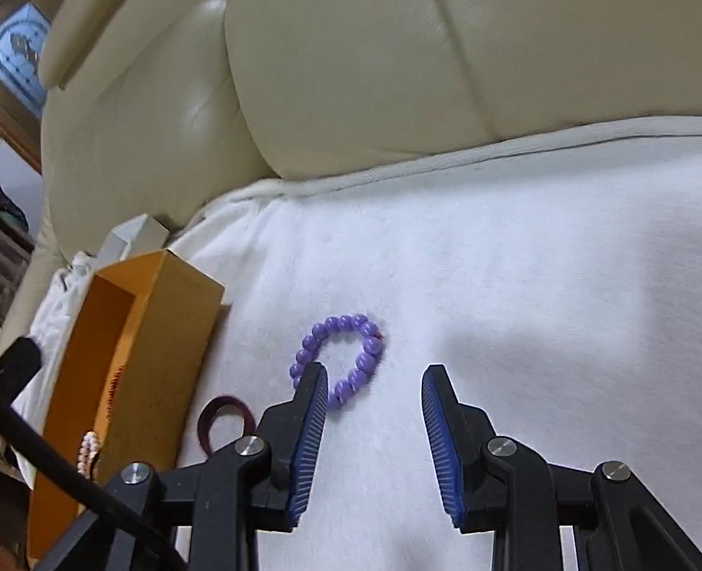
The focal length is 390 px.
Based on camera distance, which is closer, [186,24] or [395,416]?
[395,416]

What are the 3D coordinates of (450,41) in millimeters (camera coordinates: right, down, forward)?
(62, -154, 203)

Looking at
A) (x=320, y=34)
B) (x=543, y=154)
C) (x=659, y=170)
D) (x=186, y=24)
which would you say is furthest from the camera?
(x=186, y=24)

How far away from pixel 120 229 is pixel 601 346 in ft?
1.917

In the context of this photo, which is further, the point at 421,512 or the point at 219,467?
the point at 421,512

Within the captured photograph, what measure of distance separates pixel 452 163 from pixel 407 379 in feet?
0.509

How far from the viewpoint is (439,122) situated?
0.243 metres

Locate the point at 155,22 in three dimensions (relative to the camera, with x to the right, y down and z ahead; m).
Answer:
(-0.303, -0.391, 0.427)

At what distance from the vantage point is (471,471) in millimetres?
73

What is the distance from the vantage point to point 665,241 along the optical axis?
14.3 centimetres

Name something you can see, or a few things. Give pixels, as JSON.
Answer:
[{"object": "purple bead bracelet", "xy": [342, 355]}]

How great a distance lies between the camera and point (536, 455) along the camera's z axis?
0.073 metres

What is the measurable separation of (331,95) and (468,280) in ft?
0.607

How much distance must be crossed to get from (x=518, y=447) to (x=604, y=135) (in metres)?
0.214

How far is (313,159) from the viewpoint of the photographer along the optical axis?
32.5cm

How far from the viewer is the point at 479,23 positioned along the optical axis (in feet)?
0.616

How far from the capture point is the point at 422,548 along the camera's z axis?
0.440 feet

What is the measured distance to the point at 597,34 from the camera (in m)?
0.157
